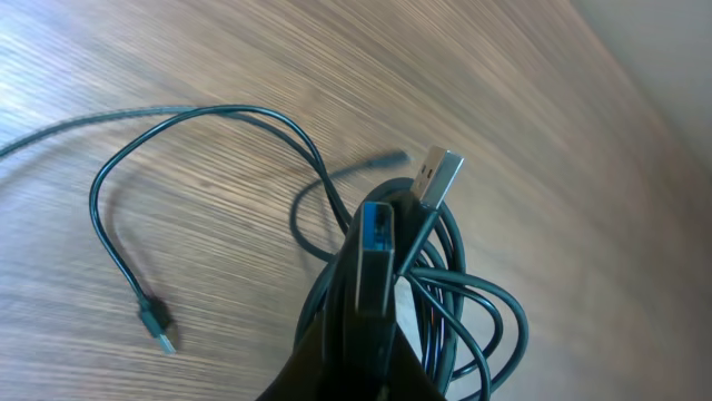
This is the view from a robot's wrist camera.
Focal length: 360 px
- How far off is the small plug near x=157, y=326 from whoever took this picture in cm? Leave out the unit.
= 19.2
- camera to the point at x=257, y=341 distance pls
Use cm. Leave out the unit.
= 22.0
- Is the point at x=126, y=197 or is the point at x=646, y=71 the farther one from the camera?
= point at x=646, y=71
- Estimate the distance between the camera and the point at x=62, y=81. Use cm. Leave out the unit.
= 17.7
